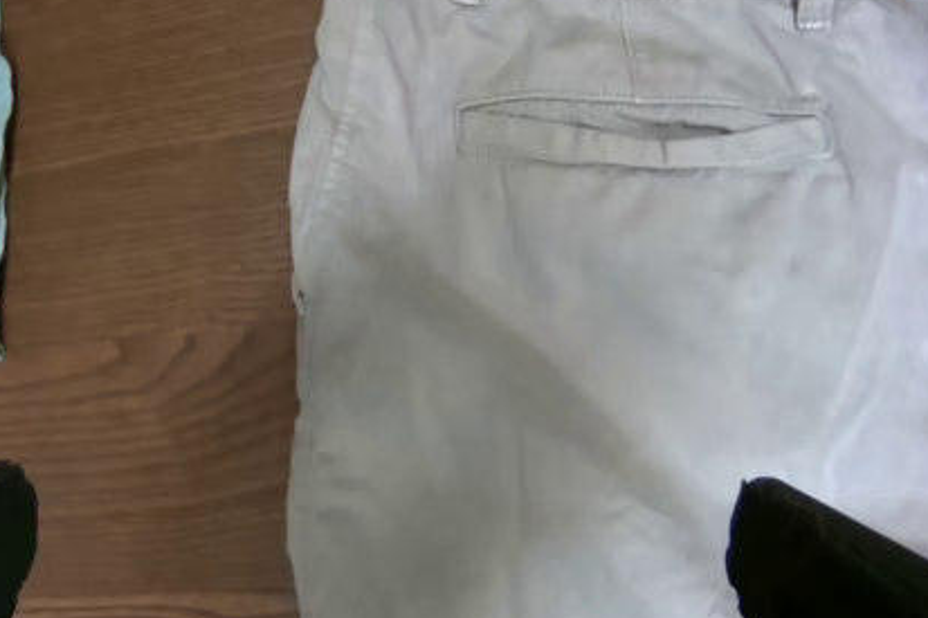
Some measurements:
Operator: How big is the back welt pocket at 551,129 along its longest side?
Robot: The object referred to as the back welt pocket at 551,129 is roughly 15.4 cm long.
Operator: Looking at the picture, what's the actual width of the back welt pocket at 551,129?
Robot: Measured across, the back welt pocket at 551,129 comes to 3.0 cm.
